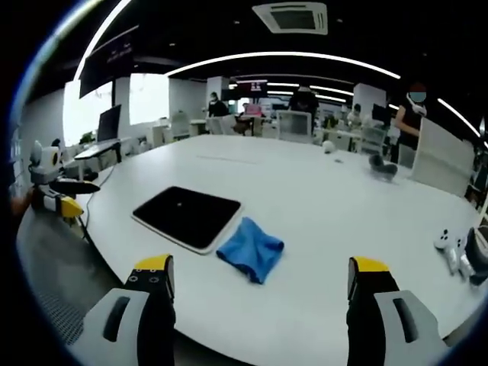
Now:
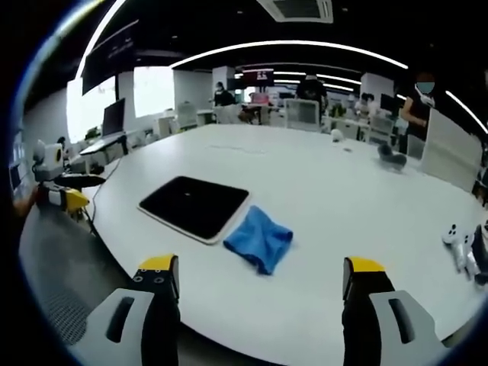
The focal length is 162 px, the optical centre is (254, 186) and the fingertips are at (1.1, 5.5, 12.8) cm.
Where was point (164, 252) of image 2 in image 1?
[158, 253]
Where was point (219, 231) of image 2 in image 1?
[211, 241]
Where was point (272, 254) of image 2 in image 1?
[264, 264]
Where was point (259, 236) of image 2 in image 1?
[251, 246]
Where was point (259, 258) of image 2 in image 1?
[251, 268]
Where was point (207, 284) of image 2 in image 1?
[200, 293]
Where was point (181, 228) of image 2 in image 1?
[174, 237]
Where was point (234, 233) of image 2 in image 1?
[226, 243]
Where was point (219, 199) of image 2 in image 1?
[212, 210]
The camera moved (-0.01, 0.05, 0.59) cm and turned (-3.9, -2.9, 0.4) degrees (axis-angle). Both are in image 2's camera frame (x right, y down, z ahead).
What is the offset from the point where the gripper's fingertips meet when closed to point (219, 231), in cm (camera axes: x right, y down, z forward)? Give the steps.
Same point in image 1: (211, 241)
Lens distortion: small
Without the rotation = (211, 241) rotated by (3.9, 2.9, -0.4) degrees = (221, 229)
Parallax in x = 221 - 219 = 2 px, too small to triangulate
Depth: about 25.4 cm
Right of the camera: about -5.8 cm
Down from the camera: about 7.3 cm
Offset = (right, down, depth) - fingertips = (-5.8, 7.3, 25.4) - (1.1, 5.5, 12.8) = (-6.9, 1.8, 12.6) cm
Between the fingers? no
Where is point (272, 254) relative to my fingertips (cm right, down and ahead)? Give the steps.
Same point in image 1: (264, 264)
Lens distortion: small
Without the rotation = (264, 264) rotated by (3.9, 2.9, -0.4) degrees = (272, 251)
Parallax in y = 251 - 254 = -3 px, too small to triangulate
Depth: about 20.5 cm
Right of the camera: about 2.5 cm
Down from the camera: about 9.2 cm
Offset = (right, down, depth) - fingertips = (2.5, 9.2, 20.5) - (1.1, 5.5, 12.8) = (1.4, 3.7, 7.7) cm
Between the fingers? no
